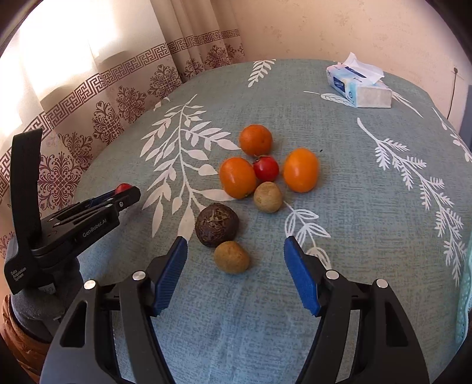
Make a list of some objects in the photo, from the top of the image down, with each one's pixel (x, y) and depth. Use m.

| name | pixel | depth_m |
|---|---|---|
| tissue pack | [356, 87] | 0.207 |
| orange fruit | [255, 140] | 0.193 |
| orange fruit | [301, 171] | 0.152 |
| orange fruit | [237, 178] | 0.165 |
| small brown potato | [268, 197] | 0.150 |
| dark brown dried fruit | [217, 224] | 0.147 |
| small brown potato | [229, 257] | 0.126 |

